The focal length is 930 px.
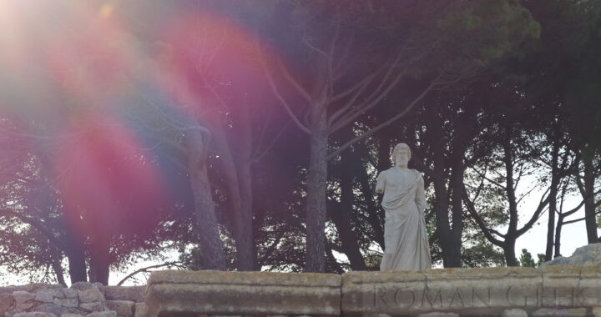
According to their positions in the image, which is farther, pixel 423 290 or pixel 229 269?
pixel 229 269

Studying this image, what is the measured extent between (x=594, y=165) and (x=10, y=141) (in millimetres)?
11501

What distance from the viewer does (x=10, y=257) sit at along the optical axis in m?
19.4

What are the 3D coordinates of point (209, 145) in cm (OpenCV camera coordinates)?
(-159, -23, 1628)

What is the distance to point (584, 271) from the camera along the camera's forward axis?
13.6 ft

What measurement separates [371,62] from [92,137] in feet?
16.5

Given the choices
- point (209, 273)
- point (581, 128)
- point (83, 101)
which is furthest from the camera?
point (581, 128)

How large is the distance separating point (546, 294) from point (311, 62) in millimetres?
12690

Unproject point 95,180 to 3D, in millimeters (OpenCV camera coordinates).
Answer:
(-3953, 427, 18031)

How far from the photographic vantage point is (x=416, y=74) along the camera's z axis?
1625cm

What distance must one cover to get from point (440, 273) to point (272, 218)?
15.5 m

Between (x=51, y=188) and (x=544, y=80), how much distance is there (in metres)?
9.93

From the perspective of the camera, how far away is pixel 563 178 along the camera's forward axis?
66.9ft

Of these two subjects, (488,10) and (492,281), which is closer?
(492,281)

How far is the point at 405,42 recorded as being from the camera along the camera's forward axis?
620 inches

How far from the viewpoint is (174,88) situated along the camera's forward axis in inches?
578

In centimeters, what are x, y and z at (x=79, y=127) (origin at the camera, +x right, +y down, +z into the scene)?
(-355, -50, 1504)

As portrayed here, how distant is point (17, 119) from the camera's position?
15633 mm

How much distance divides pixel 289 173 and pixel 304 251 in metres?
2.23

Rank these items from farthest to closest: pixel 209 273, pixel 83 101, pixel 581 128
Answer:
1. pixel 581 128
2. pixel 83 101
3. pixel 209 273

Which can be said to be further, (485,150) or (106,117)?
(485,150)

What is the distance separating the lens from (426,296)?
13.6ft

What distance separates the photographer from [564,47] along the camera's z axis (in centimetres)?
1769
